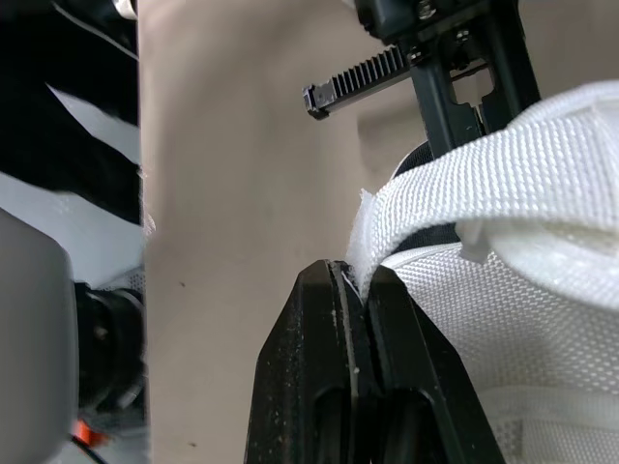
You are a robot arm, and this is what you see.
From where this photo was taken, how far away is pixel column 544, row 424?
8.3 cm

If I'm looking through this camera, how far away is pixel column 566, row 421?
8.2 cm

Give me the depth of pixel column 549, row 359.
8.5 cm

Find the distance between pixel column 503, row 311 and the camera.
9.3 cm

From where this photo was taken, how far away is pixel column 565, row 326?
8.4 cm

